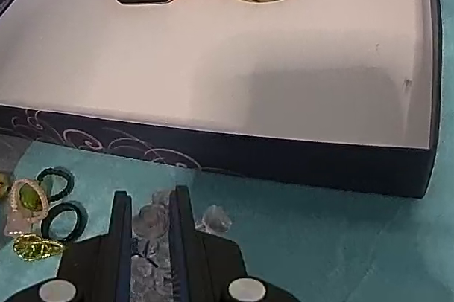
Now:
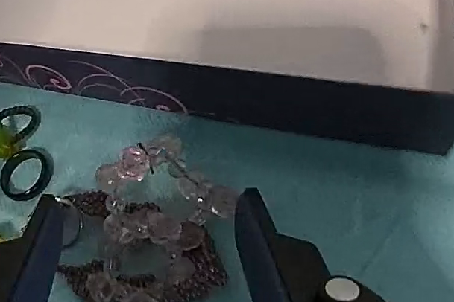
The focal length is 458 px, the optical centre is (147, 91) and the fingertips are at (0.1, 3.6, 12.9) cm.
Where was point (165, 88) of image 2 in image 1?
[181, 149]
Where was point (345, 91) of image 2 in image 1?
[332, 149]
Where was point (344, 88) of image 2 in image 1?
[331, 147]
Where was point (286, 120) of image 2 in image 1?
[282, 174]
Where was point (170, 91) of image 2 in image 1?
[186, 151]
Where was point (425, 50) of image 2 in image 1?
[407, 105]
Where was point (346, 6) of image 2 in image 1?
[339, 66]
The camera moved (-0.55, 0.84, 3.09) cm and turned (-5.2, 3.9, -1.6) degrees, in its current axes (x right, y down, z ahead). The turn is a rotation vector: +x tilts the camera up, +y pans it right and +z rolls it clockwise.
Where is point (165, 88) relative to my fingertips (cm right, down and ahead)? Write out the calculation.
Match in image 1: (181, 149)
Lens distortion: small
Without the rotation = (181, 149) rotated by (5.2, -3.9, 1.6) degrees = (149, 108)
Shift in y = 108 - 88 = 20 px
Pixels from centre = 108 - 91 = 17 px
Depth = (focal length * move down - pixels from centre * move ahead) / shift = (458 * 0.84 - 17 * 3.09) / 20 = (384.72 - 52.53) / 20 = 332.19 / 20 = 16.6 cm
Right of the camera = (x - centre x) * depth / focal length = (165 - 147) * 16.6 / 458 = 0.7 cm
Down from the camera = (y - centre y) * depth / focal length = (88 - 91) * 16.6 / 458 = -0.1 cm
Offset = (right, down, depth) - fingertips = (0.7, -0.1, 16.6) - (0.1, 3.6, 12.9) = (0.6, -3.7, 3.7) cm
Between the fingers? no
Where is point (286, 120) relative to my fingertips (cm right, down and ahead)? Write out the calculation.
Match in image 1: (282, 174)
Lens distortion: small
Without the rotation = (282, 174) rotated by (5.2, -3.9, 1.6) degrees = (246, 134)
Shift in x = 246 - 286 = -40 px
Pixels from centre = 246 - 147 = 99 px
Depth = (focal length * move right - pixels from centre * move ahead) / shift = (458 * (-0.55) - 99 * 3.09) / (-40) = (-251.9 - 305.91) / (-40) = -557.81 / (-40) = 13.9 cm
Right of the camera ~ 4.4 cm
Down from the camera ~ 0.9 cm
Offset = (right, down, depth) - fingertips = (4.4, 0.9, 13.9) - (0.1, 3.6, 12.9) = (4.3, -2.7, 1.0) cm
Between the fingers? no
